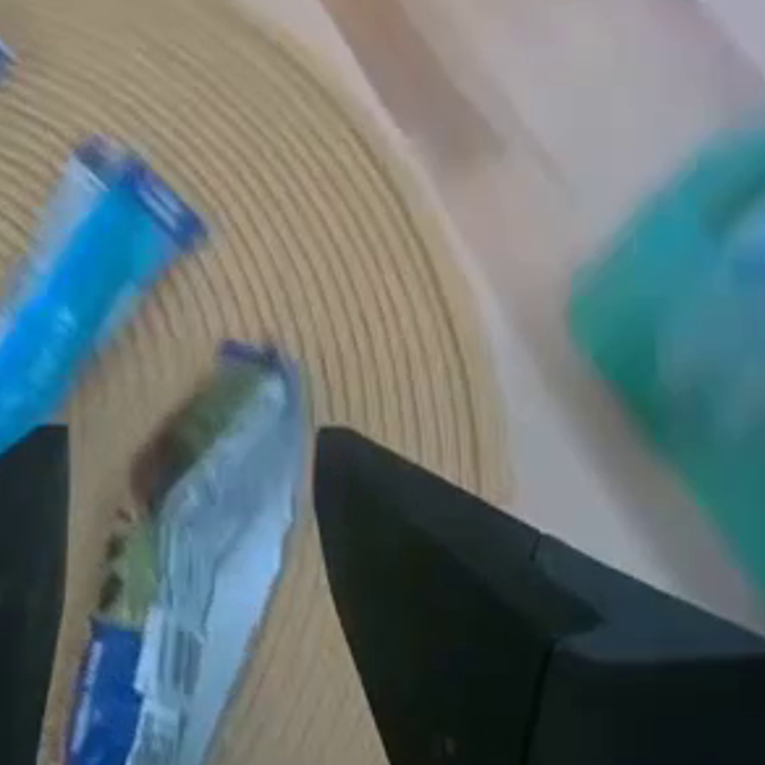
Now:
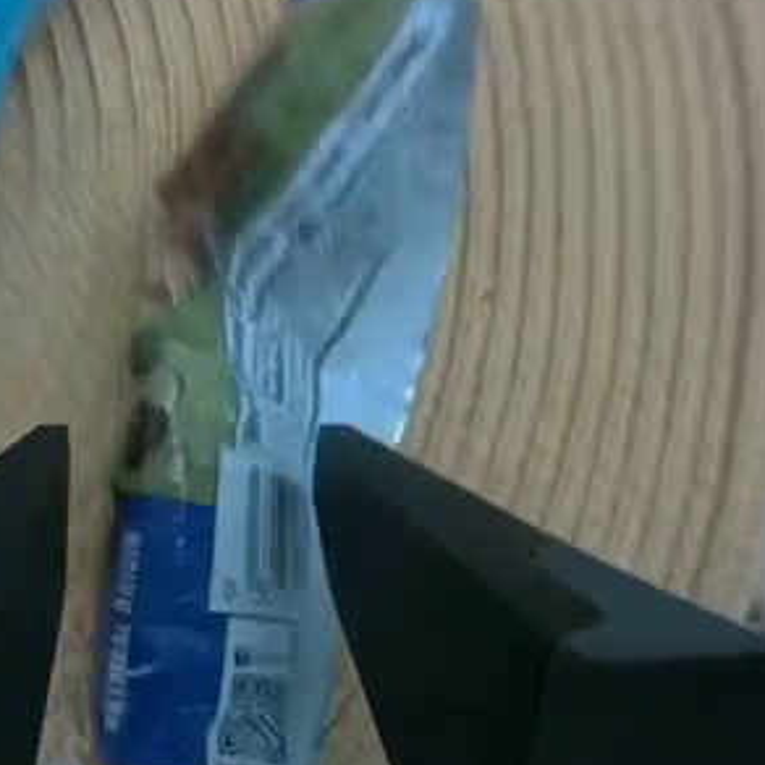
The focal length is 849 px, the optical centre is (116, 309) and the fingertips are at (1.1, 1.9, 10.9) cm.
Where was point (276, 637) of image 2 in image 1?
[171, 715]
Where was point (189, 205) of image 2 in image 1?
[145, 471]
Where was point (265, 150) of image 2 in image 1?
[188, 447]
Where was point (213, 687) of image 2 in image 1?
[132, 732]
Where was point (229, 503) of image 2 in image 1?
[151, 635]
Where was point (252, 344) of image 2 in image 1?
[175, 552]
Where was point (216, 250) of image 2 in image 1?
[157, 496]
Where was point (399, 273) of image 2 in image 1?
[262, 523]
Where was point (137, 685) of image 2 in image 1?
[91, 725]
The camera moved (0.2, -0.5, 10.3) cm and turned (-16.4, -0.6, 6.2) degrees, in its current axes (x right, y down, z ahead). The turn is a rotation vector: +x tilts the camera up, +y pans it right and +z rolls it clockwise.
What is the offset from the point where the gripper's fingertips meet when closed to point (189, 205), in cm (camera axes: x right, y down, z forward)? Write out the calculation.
Same point in image 1: (145, 471)
Lens distortion: too large to triangulate
Depth by eye ≈ 10.9 cm
Right of the camera = (x − centre x) × depth / focal length = (189 − 116) × 10.9 / 849 = 0.9 cm
Down from the camera = (y − centre y) × depth / focal length = (205 − 309) × 10.9 / 849 = -1.3 cm
Offset = (right, down, depth) − fingertips = (0.9, -1.3, 10.9) − (1.1, 1.9, 10.9) = (-0.2, -3.2, 0.0) cm
Between the fingers? no
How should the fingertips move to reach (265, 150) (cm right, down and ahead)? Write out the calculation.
Same point in image 1: (188, 447)
Lens distortion: small
Corrected for the turn = (188, 447) rotated by (16.4, 0.6, -6.2) degrees = (198, 194)
Parallax in x = 198 − 265 = -67 px
Pixels from centre = 198 − 116 = 82 px
Depth = (focal length × move right − pixels from centre × move ahead) / parallax = (849 × 0.2 − 82 × 10.3) / (-67) = (169.8 − 844.6) / (-67) = -674.8 / (-67) = 10.1 cm
Right of the camera = (x − centre x) × depth / focal length = (265 − 116) × 10.1 / 849 = 1.8 cm
Down from the camera = (y − centre y) × depth / focal length = (150 − 309) × 10.1 / 849 = -1.9 cm
Offset = (right, down, depth) − fingertips = (1.8, -1.9, 10.1) − (1.1, 1.9, 10.9) = (0.7, -3.8, -0.8) cm
Between the fingers? no
